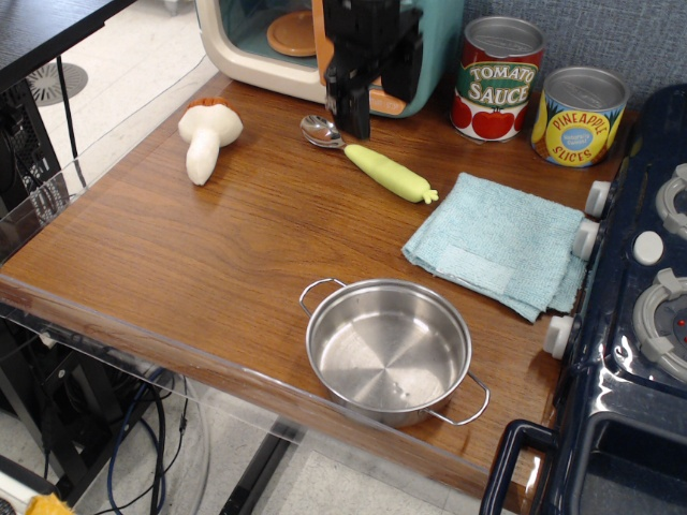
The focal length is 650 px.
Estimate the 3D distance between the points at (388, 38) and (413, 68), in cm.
4.8
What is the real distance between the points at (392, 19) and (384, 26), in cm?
0.8
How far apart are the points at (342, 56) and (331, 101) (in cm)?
3.2
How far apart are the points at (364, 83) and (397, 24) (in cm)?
4.5
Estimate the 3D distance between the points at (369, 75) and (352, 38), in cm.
2.9
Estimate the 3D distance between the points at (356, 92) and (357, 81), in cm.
1.8
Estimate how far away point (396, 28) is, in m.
0.446
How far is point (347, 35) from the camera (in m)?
0.450
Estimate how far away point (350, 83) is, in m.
0.446
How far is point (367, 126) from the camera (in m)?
0.477
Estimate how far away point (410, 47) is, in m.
0.480
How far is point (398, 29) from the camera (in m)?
0.449
